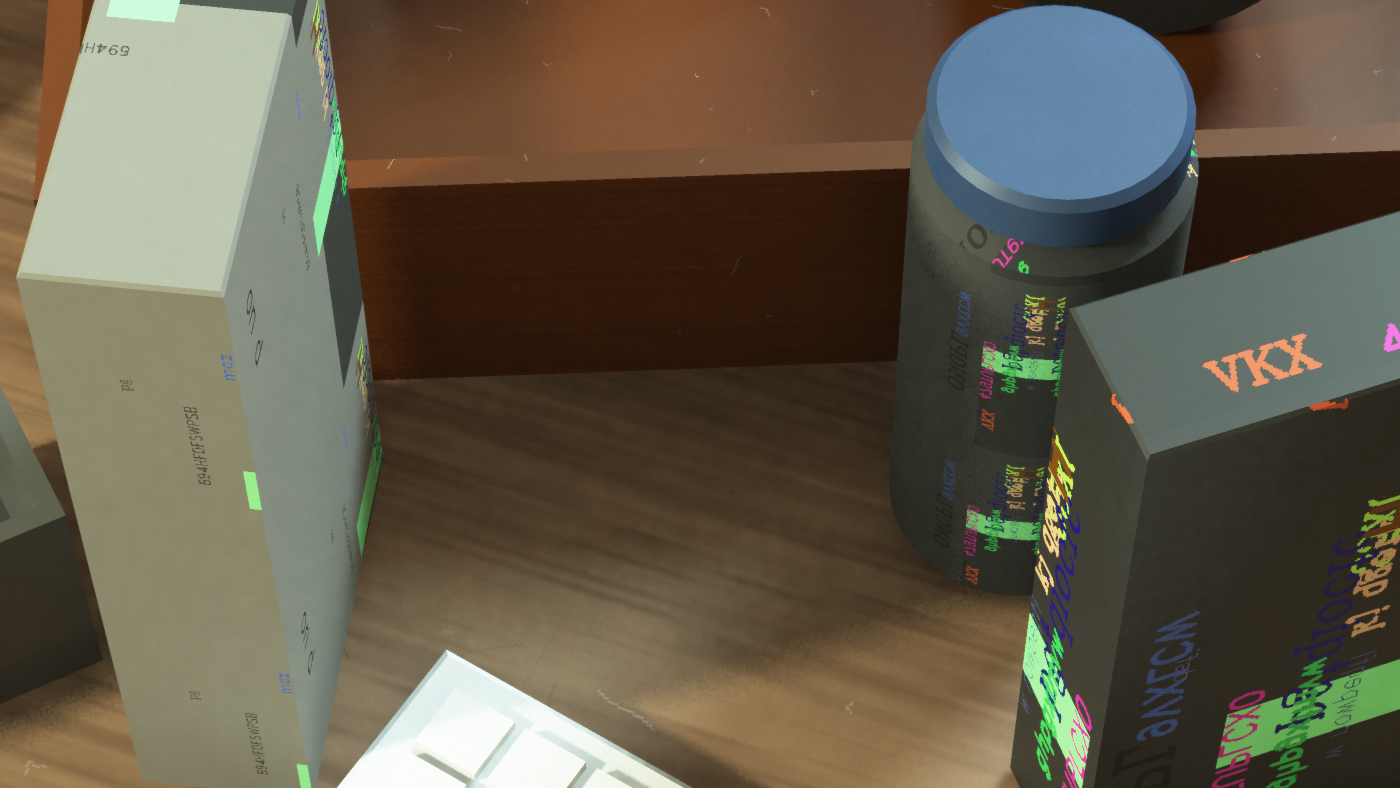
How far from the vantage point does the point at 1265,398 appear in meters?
0.70

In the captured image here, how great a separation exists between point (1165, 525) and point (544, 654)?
20.5 cm

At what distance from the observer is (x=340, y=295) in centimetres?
82.1

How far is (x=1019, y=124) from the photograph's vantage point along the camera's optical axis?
2.529 feet

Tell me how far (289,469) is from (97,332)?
0.264ft

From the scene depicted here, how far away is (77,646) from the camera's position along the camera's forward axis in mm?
862

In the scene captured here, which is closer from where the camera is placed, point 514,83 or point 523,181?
point 523,181

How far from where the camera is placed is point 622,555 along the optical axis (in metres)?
0.89

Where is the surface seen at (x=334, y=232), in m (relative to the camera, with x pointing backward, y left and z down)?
(-0.806, 0.078, -0.034)

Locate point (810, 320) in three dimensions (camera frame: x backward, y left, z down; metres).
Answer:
(-0.904, -0.026, -0.018)

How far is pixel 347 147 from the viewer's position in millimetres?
955

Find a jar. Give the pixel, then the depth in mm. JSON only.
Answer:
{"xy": [1014, 245], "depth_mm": 774}

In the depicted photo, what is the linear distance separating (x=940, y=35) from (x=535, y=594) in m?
0.20

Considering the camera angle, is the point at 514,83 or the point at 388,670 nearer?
the point at 388,670

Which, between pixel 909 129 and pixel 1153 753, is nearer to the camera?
pixel 1153 753

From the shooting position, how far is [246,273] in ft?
2.34

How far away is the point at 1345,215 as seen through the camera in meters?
0.88

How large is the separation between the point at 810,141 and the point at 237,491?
0.829 feet
